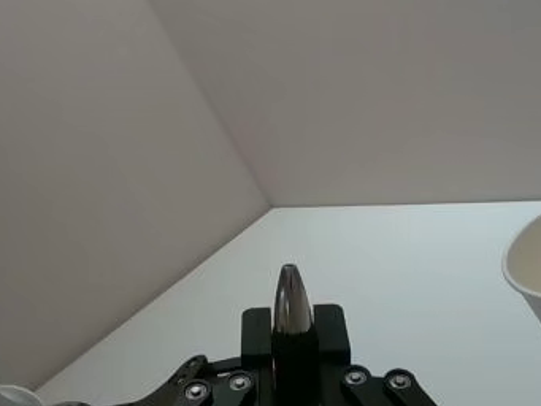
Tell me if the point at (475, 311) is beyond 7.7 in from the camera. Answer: Yes.
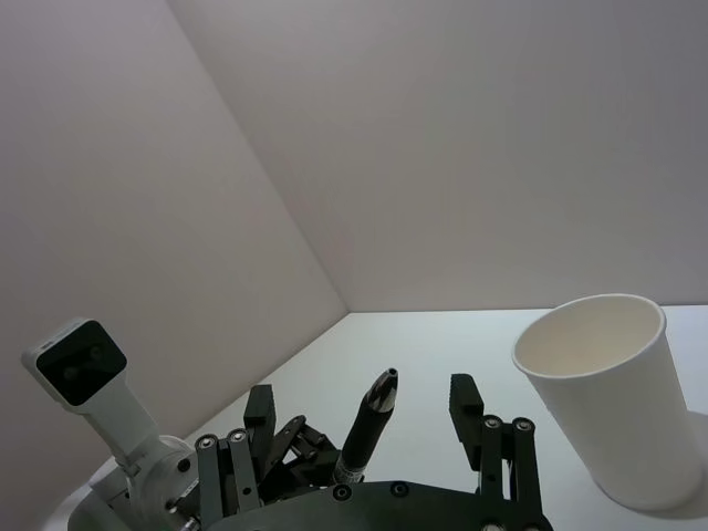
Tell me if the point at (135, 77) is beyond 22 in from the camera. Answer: Yes.
